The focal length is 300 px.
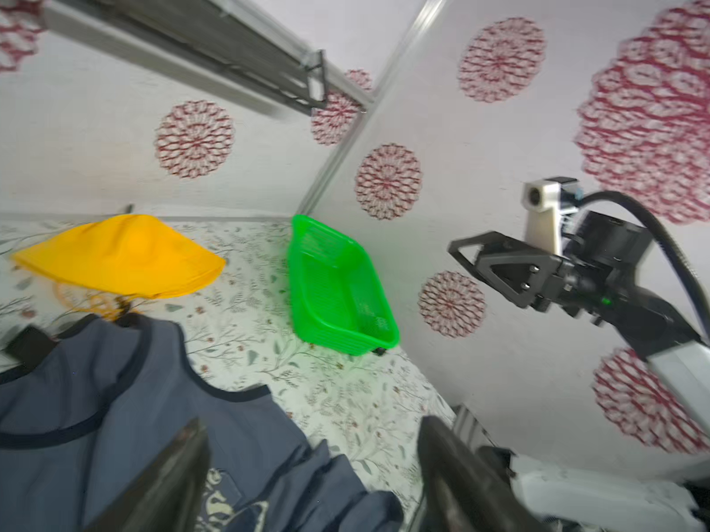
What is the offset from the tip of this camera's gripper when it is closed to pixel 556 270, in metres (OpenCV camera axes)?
(0.236, -0.046, 0.273)

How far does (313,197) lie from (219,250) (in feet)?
1.402

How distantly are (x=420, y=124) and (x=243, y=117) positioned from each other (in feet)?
1.540

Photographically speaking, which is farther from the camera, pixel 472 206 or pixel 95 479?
pixel 472 206

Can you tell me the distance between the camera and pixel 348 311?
0.795m

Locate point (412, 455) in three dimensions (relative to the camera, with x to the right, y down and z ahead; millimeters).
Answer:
(108, 349, 607)

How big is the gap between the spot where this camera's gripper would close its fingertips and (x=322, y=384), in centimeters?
51.7

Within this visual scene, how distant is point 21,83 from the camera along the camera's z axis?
0.338m

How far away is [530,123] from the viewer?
28.55 inches

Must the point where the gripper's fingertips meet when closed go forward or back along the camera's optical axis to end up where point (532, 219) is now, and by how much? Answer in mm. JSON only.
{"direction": "forward", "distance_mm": 309}

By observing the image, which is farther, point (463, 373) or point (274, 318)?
point (463, 373)

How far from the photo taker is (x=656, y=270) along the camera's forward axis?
2.149ft

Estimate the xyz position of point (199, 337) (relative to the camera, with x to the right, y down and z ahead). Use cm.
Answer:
(-26.4, 11.3, 47.7)

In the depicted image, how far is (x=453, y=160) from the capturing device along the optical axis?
2.655 feet

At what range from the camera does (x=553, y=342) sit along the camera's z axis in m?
0.759

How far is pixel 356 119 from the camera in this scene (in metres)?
0.905

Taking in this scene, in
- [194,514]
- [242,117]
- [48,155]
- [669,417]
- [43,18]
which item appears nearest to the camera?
[194,514]

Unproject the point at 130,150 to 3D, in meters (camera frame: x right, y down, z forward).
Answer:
(-0.409, -0.198, 0.496)

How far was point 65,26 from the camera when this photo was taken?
0.339 meters

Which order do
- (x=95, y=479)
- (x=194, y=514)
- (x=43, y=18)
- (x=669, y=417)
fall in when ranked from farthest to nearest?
1. (x=669, y=417)
2. (x=43, y=18)
3. (x=95, y=479)
4. (x=194, y=514)

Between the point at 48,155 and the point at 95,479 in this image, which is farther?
the point at 48,155

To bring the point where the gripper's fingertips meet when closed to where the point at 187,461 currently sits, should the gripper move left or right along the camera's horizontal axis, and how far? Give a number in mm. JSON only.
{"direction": "left", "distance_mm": 27}

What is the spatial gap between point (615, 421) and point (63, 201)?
118.4 centimetres

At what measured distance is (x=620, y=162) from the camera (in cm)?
66.9

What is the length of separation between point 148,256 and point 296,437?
15.22 inches

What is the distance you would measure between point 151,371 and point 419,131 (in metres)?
0.803

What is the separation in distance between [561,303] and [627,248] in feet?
0.292
